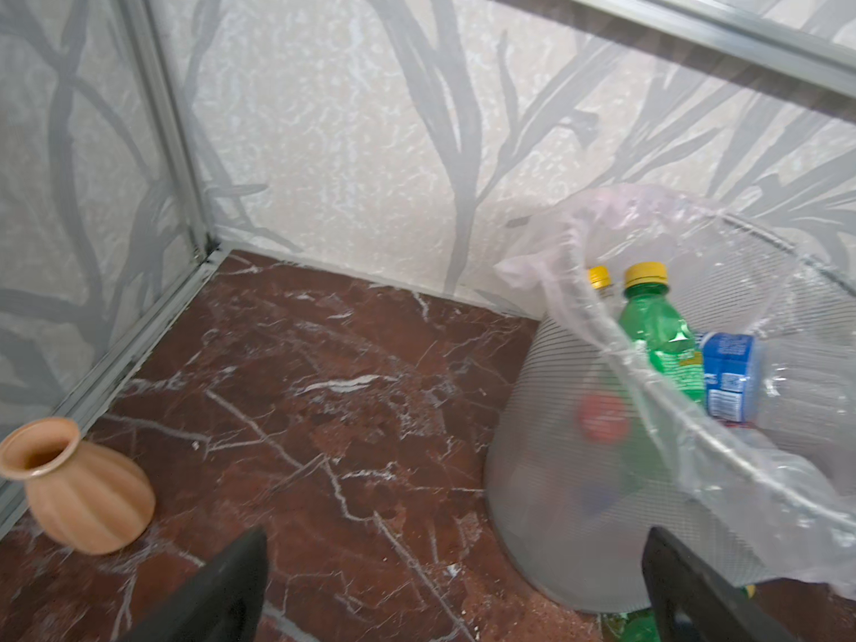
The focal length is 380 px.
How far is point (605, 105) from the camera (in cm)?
44.0
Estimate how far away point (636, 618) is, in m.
0.369
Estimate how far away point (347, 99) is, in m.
0.457
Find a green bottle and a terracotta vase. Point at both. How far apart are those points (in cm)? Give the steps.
Green bottle: at (653, 322), depth ≈ 27.3 cm
Terracotta vase: at (86, 486), depth ≈ 25.7 cm
Gap in the image plane ≈ 40.7 cm
Depth gap = 27.3 - 25.7 = 1.6 cm
Straight-line distance = sqrt(gap in the image plane^2 + depth gap^2) = sqrt(40.7^2 + 1.6^2) = 40.7 cm
